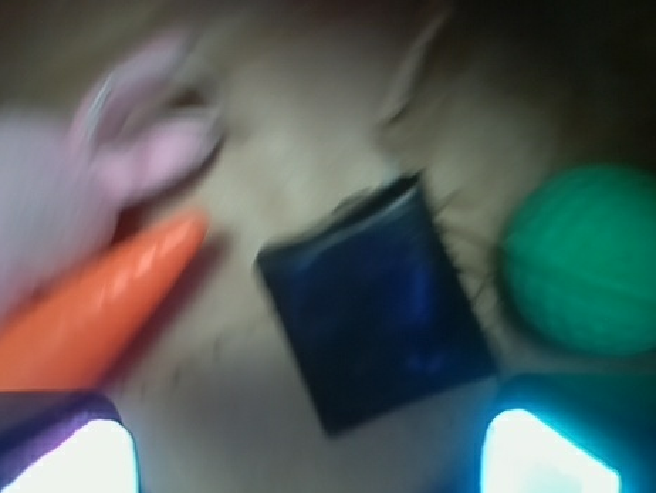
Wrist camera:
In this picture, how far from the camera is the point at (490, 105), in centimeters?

12.4 cm.

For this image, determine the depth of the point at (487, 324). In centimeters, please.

12.3 cm.

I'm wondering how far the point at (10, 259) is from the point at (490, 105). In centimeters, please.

12.0 cm.

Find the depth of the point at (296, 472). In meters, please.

0.124 m.

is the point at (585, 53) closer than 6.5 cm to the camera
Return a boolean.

False

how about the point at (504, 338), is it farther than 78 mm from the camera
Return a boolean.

True

